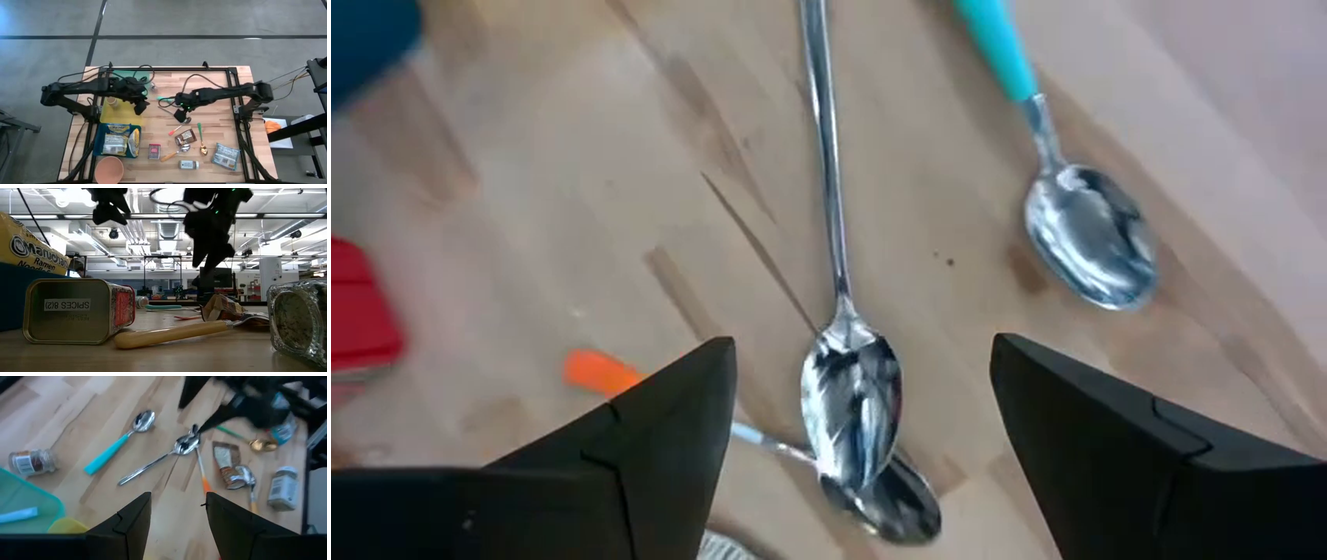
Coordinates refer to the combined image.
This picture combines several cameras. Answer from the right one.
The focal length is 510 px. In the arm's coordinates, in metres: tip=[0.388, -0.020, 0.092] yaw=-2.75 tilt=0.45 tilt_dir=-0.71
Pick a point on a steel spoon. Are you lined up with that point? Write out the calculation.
Steel spoon: at (853, 388)
Spot straight below the gripper: (904, 331)
Error right in the image: about -0.018 m
Error up in the image: about -0.021 m
Image right, in the arm's axes = (cos(yaw), sin(yaw)) = (cos(-2.75), sin(-2.75)) = (-0.924, -0.382)
Image up, in the arm's axes = (-sin(yaw), cos(yaw)) = (0.382, -0.924)
Move = error right * image right + error up * image up = -0.018 * (-0.924, -0.382) + (-0.021) * (0.382, -0.924) = (0.009, 0.026) m
Goal = tip + move = (0.388, -0.020) + (0.009, 0.026) = (0.397, 0.006) m
Length of the move = sqrt(0.009^2 + 0.026^2) = 0.028 m
Lined up (within 0.02 m)? 0.028 >= 0.02, so no
